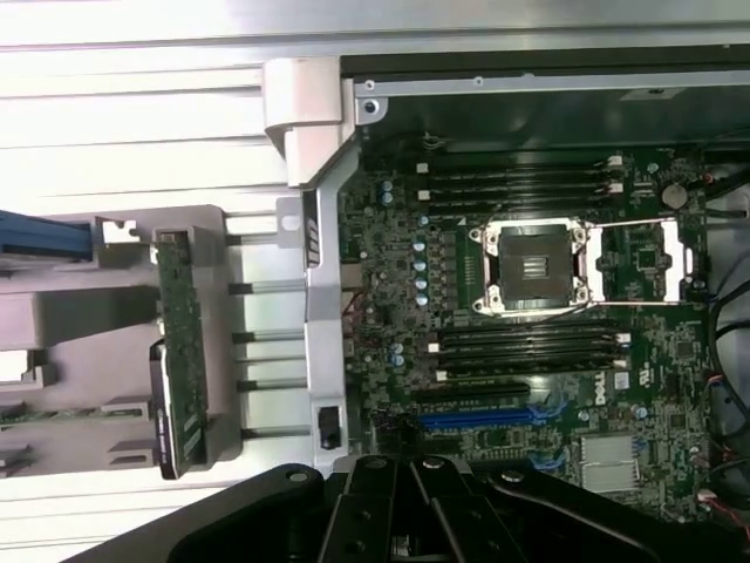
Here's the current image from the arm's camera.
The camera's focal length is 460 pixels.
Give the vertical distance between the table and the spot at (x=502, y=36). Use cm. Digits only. 0.0
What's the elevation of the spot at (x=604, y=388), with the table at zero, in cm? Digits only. 1.5
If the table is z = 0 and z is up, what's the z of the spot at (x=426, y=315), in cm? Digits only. 1.7
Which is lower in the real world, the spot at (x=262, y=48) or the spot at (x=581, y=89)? spot at (x=262, y=48)
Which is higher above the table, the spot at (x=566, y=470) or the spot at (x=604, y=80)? spot at (x=604, y=80)
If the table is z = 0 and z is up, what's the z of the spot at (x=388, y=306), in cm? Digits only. 1.8
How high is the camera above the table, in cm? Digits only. 37.7
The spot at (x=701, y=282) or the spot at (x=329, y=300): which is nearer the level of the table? spot at (x=701, y=282)
